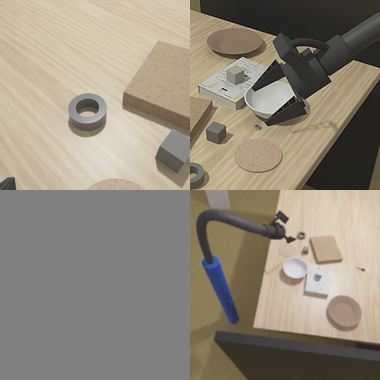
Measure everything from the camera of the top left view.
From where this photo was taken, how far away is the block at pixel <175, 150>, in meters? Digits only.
0.224

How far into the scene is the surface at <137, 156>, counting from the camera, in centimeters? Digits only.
25.3

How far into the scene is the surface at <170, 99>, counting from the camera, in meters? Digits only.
0.279

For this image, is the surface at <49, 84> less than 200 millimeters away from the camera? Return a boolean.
False

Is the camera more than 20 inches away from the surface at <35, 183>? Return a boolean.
False

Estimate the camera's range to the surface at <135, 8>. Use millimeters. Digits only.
513

